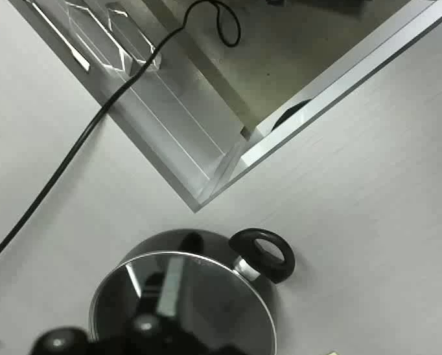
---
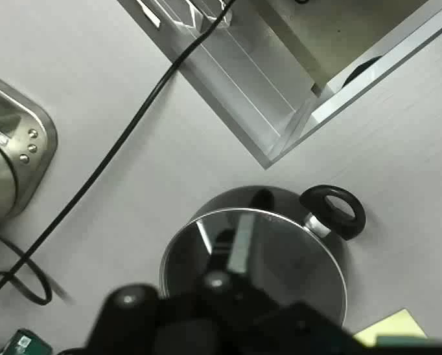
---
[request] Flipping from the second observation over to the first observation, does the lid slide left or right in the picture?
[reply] left
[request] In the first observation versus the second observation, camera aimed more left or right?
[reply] right
